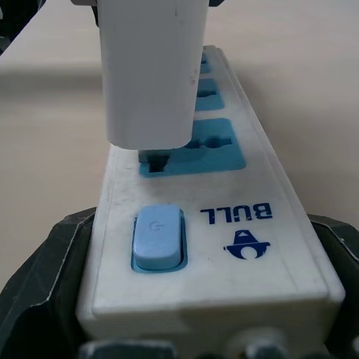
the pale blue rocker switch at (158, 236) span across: 1.1 centimetres.
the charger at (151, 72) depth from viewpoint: 7.0 centimetres.
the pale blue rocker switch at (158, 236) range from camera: 7.0 centimetres.
